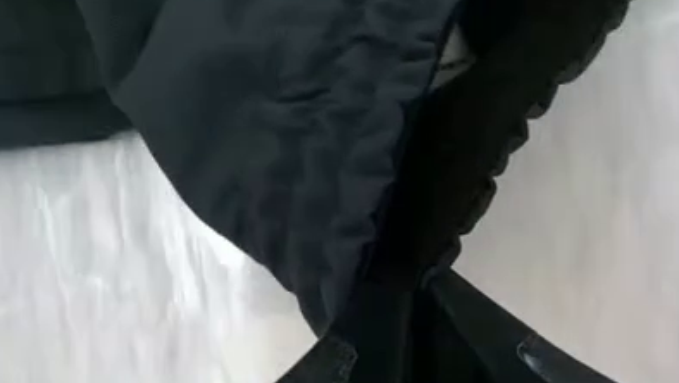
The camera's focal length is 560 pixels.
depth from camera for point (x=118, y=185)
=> 0.196 meters
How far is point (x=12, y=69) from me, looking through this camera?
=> 0.193 meters
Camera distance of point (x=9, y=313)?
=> 0.199 meters
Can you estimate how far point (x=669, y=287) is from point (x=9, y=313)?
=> 0.226 meters
